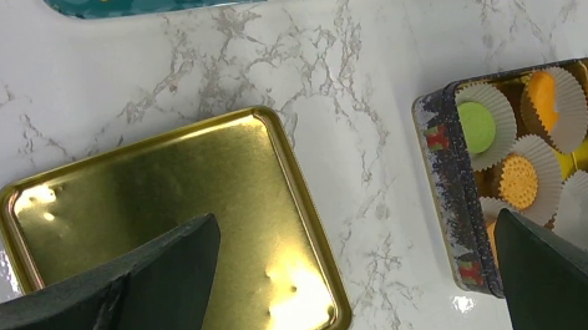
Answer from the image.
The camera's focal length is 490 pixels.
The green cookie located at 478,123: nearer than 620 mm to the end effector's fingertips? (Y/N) Y
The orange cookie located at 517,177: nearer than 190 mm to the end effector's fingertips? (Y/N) N
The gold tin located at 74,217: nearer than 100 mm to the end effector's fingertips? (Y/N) N
